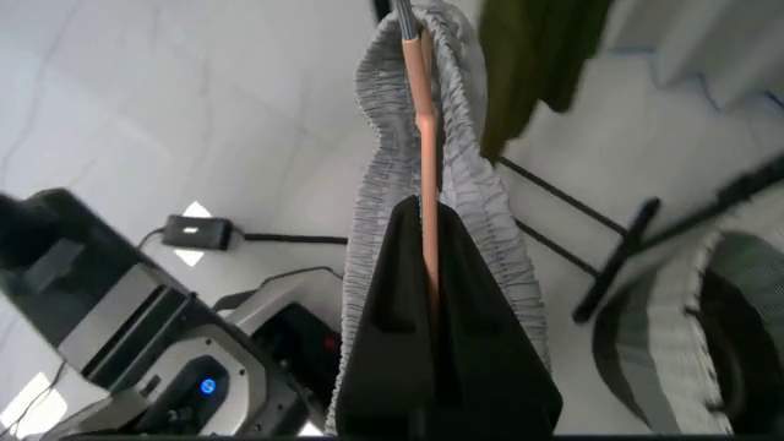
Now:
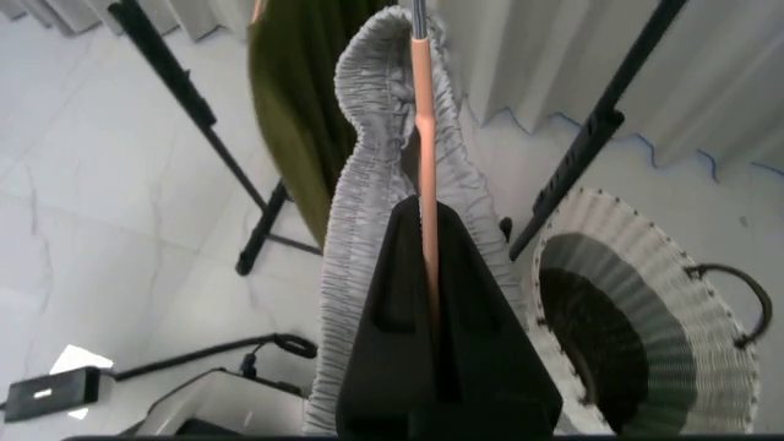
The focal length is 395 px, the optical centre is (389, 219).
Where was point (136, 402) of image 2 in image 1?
[257, 264]
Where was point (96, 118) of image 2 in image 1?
[268, 0]
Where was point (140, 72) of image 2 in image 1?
out of view
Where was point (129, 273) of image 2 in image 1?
[270, 151]
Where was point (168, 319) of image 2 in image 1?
[295, 200]
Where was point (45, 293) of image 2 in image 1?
[203, 150]
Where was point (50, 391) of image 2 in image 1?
[196, 230]
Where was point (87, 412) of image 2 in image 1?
[218, 257]
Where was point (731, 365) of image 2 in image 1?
out of view
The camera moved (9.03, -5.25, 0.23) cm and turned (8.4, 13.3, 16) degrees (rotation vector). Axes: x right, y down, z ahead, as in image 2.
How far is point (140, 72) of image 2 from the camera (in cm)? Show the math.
Match in image 1: out of view, so can't triangulate
Estimated depth ~ 157.1 cm
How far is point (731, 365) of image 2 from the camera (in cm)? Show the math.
Match in image 1: out of view, so can't triangulate
Estimated depth ~ 67.6 cm
